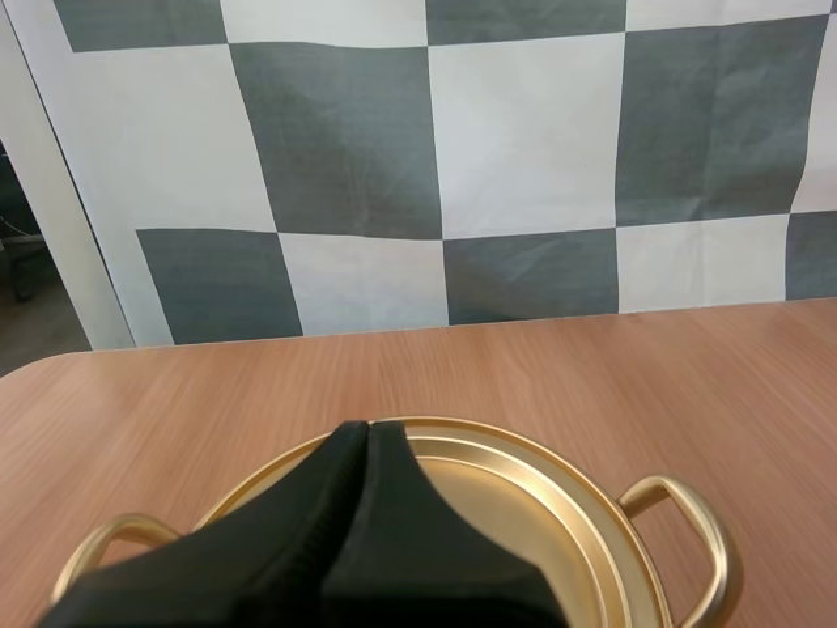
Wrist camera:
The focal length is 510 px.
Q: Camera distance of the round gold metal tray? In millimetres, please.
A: Maybe 214 mm.
